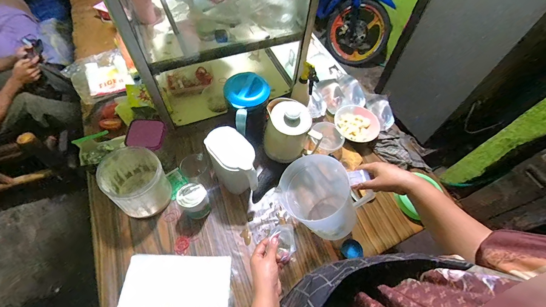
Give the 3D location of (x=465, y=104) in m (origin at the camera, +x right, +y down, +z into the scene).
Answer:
(0.967, -0.248, 1.264)

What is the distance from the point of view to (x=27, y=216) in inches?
56.28

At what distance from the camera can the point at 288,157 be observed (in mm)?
819

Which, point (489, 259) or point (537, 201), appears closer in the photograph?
point (489, 259)

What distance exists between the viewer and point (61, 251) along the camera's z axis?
4.488ft

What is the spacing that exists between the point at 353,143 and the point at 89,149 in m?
0.844

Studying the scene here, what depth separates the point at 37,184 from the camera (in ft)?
4.847

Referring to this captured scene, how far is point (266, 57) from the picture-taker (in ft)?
3.417

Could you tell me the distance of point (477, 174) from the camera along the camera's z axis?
1.253 metres

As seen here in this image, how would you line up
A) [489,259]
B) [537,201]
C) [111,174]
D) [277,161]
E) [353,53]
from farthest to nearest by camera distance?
[353,53] → [537,201] → [277,161] → [111,174] → [489,259]

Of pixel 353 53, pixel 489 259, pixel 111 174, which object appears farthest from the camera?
pixel 353 53

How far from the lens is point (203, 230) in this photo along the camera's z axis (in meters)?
0.716

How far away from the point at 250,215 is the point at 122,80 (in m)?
0.695

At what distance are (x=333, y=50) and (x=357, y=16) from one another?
33.1cm

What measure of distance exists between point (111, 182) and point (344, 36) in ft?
6.978

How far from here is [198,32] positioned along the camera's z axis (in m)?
0.733

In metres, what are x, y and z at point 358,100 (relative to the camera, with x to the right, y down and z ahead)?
(0.329, -0.202, 0.962)

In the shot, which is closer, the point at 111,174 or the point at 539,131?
the point at 111,174

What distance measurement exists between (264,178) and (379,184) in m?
0.366

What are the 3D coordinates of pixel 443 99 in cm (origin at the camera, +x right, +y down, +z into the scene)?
(91.6, -28.9, 134.8)

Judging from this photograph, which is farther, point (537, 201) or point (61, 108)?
point (61, 108)

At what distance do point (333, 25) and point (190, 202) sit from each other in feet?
6.945

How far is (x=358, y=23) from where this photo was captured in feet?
6.576
